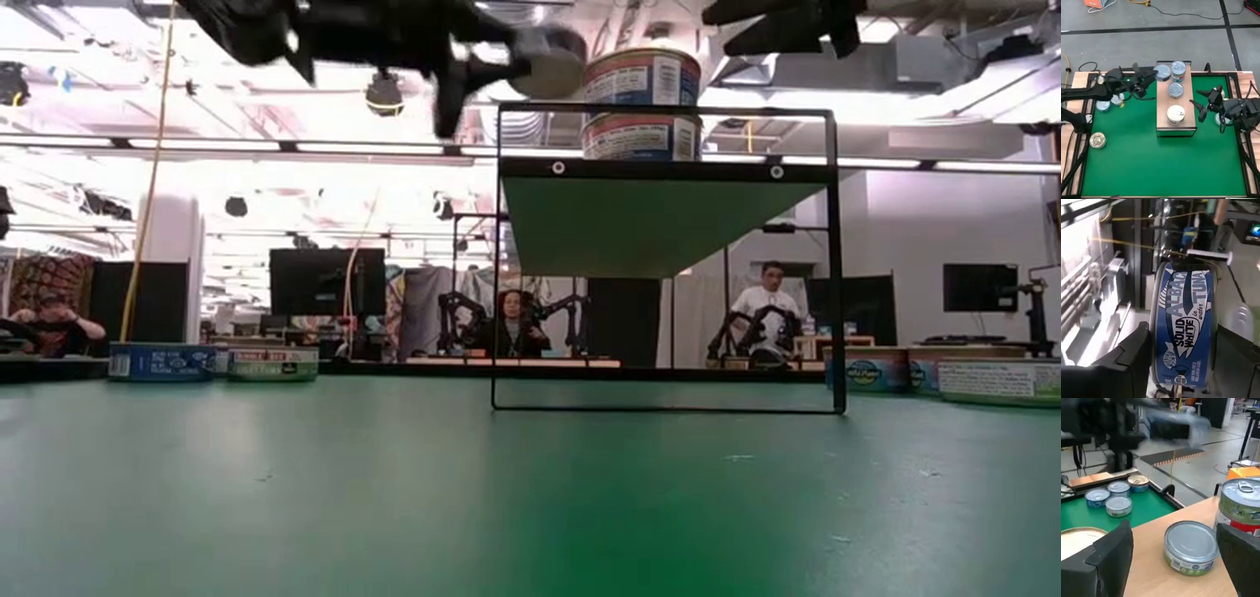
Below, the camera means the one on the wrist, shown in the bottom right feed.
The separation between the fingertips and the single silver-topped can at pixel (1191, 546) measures 16.0 cm.
